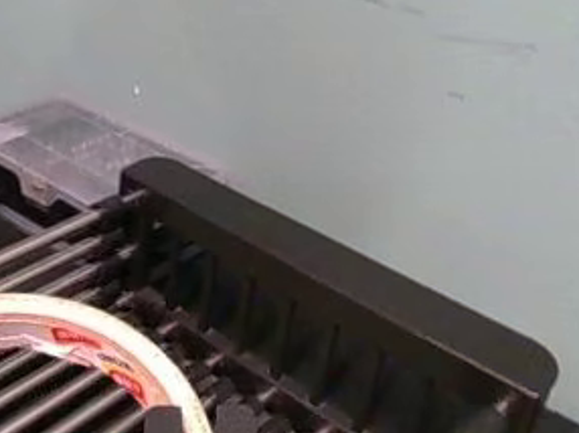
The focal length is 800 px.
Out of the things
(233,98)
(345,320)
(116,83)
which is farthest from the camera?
(116,83)

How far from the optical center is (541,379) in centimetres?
30.6

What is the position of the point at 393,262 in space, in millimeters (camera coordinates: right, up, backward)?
(55, -25, -453)

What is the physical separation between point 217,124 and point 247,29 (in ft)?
0.218

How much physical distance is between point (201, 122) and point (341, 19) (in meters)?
0.125

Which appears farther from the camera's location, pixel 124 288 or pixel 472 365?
pixel 124 288

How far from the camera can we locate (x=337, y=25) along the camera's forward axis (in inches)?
16.51

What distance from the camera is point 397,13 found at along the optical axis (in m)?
0.398

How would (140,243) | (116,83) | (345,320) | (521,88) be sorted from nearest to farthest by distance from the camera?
(345,320) < (521,88) < (140,243) < (116,83)

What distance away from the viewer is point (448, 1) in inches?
15.02

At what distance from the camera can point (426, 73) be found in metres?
0.400

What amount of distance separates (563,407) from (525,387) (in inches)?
5.43

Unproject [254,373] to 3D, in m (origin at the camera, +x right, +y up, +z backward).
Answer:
(-0.018, -0.074, -0.383)

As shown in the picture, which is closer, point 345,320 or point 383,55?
point 345,320

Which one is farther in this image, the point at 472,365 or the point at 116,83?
the point at 116,83

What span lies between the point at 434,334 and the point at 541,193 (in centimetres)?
10.8

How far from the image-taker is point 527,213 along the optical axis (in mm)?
397

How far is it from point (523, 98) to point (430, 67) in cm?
4.7

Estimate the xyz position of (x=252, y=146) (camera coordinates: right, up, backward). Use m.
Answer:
(-0.024, 0.042, -0.482)

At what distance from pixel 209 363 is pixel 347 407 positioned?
0.232 feet

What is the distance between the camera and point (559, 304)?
40.5cm

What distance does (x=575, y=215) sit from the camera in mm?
384

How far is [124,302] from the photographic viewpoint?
1.378 ft
